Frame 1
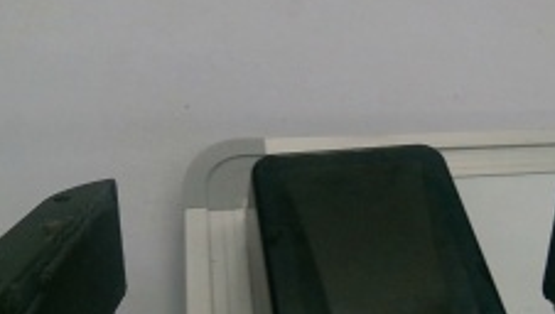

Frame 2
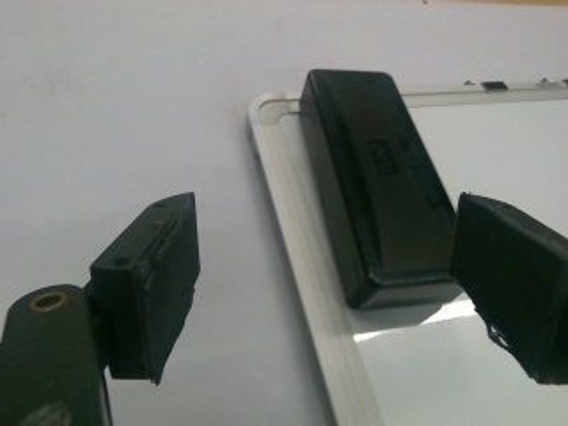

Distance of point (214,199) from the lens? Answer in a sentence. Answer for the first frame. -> Point (214,199) appears at a camera distance of 0.153 m.
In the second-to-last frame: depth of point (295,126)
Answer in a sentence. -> Point (295,126) is at a depth of 0.189 m.
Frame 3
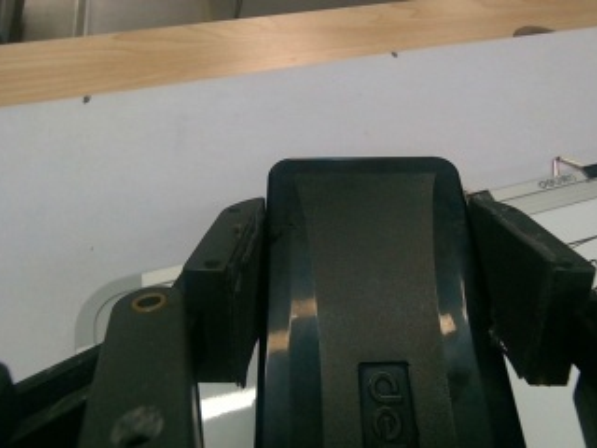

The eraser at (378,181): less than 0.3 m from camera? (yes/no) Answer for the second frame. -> yes
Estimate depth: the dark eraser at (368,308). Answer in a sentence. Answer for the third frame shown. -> The depth at the dark eraser at (368,308) is 0.078 m.
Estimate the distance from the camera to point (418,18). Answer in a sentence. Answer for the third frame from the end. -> Looking through the camera, point (418,18) is about 0.233 m away.
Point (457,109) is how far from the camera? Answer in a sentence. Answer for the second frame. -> The picture puts point (457,109) at a depth of 0.251 m.
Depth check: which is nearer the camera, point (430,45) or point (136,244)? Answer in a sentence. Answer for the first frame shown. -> Out of point (430,45) and point (136,244), closest to the camera is point (136,244).
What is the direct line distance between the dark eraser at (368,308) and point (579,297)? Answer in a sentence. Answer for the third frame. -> The distance from the dark eraser at (368,308) to point (579,297) is 0.036 m.
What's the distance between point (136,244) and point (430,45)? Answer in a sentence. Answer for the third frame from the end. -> The direct distance between point (136,244) and point (430,45) works out to 0.142 m.
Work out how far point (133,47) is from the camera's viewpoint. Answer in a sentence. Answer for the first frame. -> Point (133,47) appears at a camera distance of 0.208 m.
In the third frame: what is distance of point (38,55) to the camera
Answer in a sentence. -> The camera is separated from point (38,55) by 0.301 m.
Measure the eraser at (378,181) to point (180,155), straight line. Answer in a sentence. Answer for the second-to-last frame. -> distance from the eraser at (378,181) to point (180,155) is roughly 0.107 m
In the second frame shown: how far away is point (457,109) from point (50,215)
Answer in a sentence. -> The real-world distance between point (50,215) and point (457,109) is approximately 0.243 m.
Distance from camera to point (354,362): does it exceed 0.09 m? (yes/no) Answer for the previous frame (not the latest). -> yes
